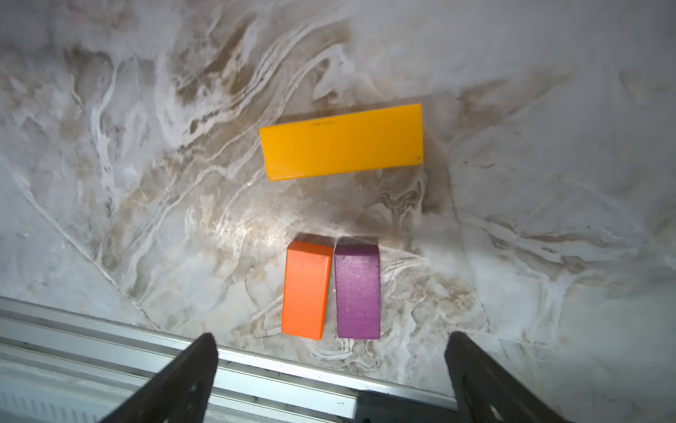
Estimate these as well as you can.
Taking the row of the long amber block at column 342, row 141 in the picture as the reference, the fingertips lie below it.
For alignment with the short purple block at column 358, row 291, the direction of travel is right.
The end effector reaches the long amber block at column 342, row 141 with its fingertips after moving 4 millimetres right, 61 millimetres up and 71 millimetres forward.
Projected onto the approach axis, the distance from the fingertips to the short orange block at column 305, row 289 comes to 56 millimetres.
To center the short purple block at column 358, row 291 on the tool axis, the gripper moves 15 millimetres right and 25 millimetres down.
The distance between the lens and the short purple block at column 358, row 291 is 154 millimetres.
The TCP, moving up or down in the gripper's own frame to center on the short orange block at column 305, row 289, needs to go 26 millimetres down.
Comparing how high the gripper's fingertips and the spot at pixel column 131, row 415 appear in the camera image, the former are higher.
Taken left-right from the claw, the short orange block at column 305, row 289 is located 20 millimetres left.
